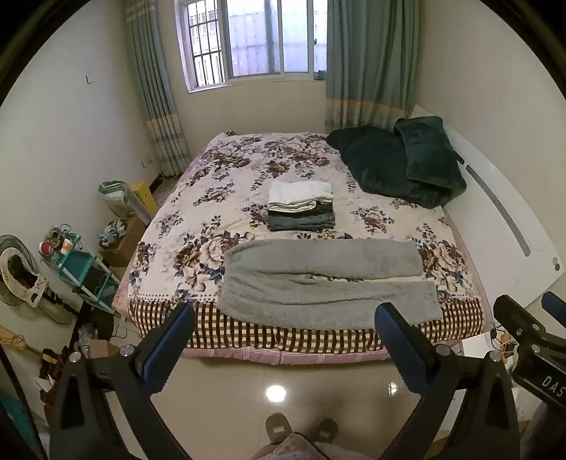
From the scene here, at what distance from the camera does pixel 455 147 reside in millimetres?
965

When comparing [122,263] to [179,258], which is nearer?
[179,258]

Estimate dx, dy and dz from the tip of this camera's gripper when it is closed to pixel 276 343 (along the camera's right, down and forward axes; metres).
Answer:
(-0.029, 0.310, 0.534)

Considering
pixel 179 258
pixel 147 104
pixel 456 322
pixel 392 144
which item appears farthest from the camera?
pixel 147 104

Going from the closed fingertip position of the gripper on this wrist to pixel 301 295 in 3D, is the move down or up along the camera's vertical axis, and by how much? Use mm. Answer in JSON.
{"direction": "down", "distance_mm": 166}

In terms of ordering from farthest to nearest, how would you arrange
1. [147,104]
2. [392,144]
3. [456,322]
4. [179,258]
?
[147,104] → [392,144] → [179,258] → [456,322]

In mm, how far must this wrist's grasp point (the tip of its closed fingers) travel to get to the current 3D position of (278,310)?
616

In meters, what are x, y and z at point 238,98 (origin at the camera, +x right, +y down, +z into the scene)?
(-0.429, -1.309, 1.640)

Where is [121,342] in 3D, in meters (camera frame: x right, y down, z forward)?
(-1.064, 0.664, 0.978)

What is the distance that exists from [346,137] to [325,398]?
5.426 ft

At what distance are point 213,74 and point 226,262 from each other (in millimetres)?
1932

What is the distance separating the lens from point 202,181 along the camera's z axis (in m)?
1.266

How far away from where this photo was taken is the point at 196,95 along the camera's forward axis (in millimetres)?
1597

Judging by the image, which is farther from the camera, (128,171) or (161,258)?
(128,171)

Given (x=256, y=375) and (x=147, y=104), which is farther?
(x=147, y=104)

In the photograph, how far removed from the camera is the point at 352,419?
75.6 centimetres

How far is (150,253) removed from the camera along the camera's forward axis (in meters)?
0.928

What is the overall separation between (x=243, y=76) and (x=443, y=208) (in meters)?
2.014

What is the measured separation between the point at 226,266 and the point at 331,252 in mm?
444

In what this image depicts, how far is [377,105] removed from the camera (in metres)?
1.548

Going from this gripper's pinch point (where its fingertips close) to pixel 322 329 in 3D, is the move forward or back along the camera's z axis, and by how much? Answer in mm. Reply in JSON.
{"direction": "forward", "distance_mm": 541}

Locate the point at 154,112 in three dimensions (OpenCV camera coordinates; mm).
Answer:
(-1294, -1268, 1565)

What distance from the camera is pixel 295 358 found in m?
0.670

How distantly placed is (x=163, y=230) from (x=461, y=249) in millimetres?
1613

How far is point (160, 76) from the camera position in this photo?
130.6 centimetres

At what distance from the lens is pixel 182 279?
0.826m

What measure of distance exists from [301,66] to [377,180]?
1373 millimetres
